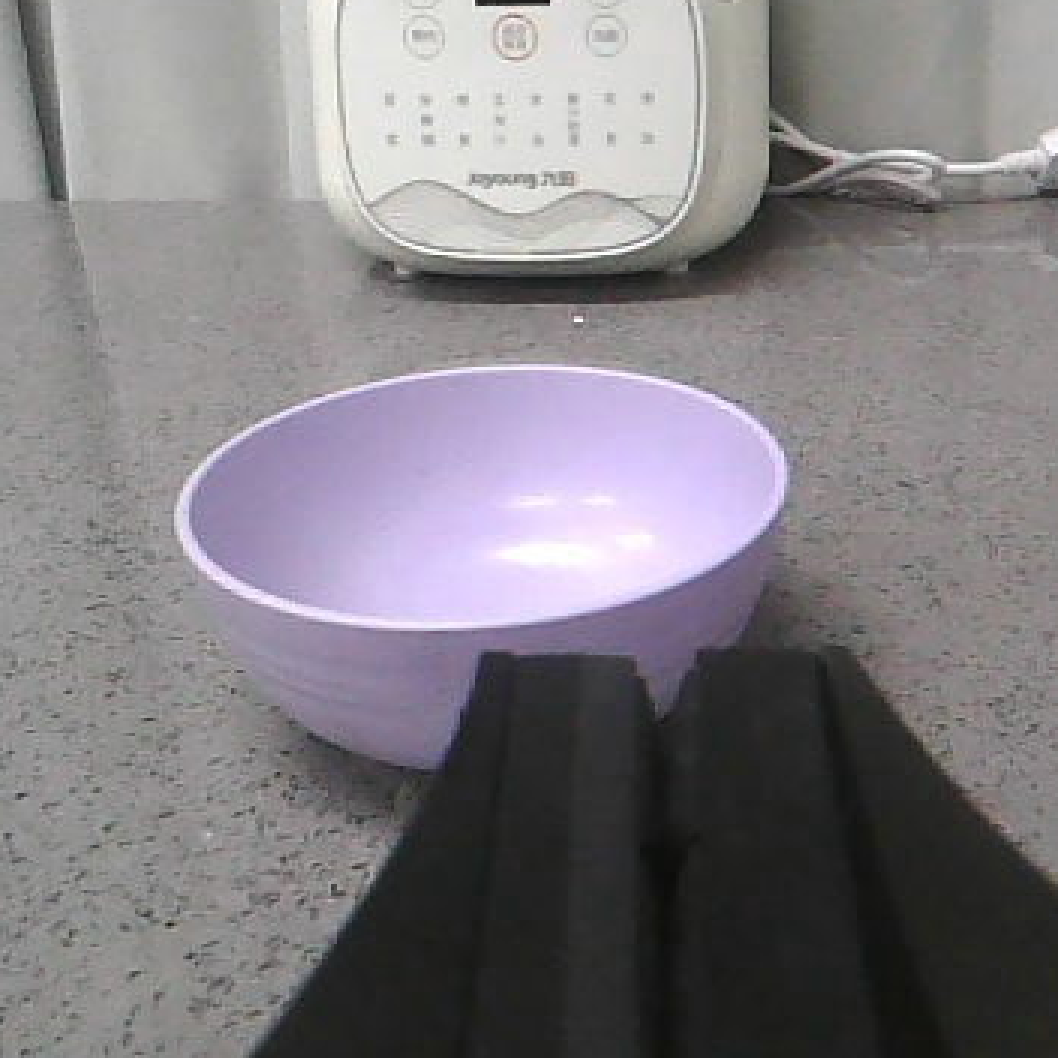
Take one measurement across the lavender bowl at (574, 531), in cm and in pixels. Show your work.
Real size ≈ 12.4 cm
Edges: (217, 619), (787, 480)
Size in the image = √((787 - 217)² + (619 - 480)²) = 587 px
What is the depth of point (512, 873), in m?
0.09
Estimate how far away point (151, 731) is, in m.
0.34
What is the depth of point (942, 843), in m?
0.09
